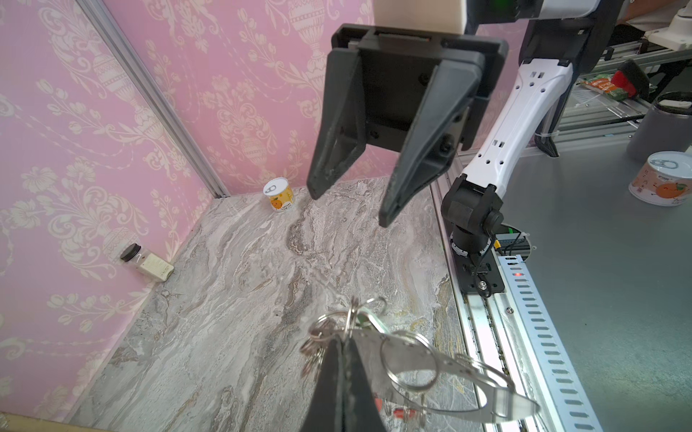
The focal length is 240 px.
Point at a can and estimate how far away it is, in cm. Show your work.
Position in the image: (278, 194)
Opposite edges: (271, 180), (289, 206)
Size in the image = sqrt((289 - 271)^2 + (206 - 180)^2) = 32 px
Physical size: about 8.8 cm
Distance = focal length * physical size / size in the image = 240 * 8.8 / 32 = 66.0 cm
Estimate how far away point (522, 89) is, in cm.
37.1
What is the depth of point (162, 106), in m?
0.684
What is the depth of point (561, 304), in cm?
38.7
